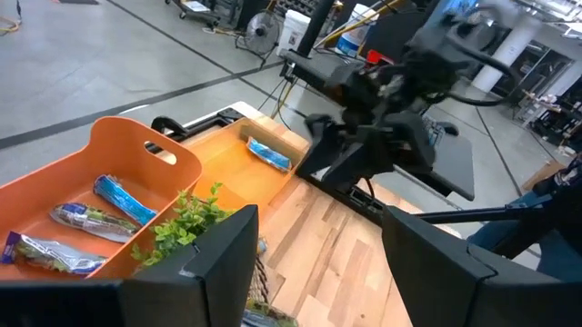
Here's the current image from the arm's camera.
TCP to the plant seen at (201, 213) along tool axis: 21 cm.
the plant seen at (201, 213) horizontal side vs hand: Left.
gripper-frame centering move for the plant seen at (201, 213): Left: 12 cm / down: 12 cm.
